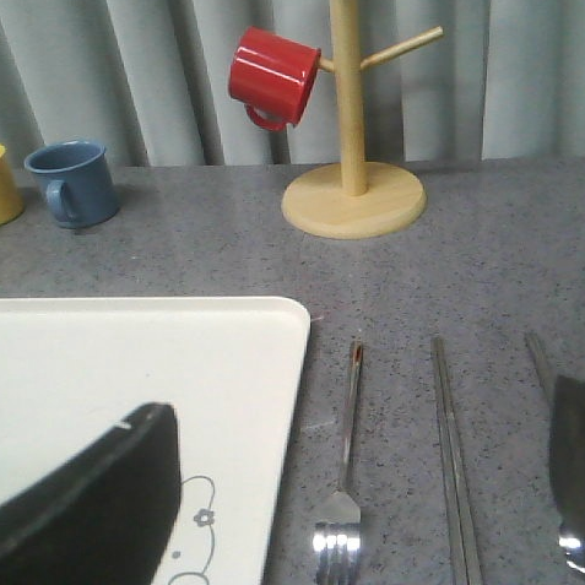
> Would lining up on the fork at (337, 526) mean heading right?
No.
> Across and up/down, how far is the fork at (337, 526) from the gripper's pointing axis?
Left: 14 millimeters and down: 169 millimeters.
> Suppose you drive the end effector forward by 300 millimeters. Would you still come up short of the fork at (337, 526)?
No.
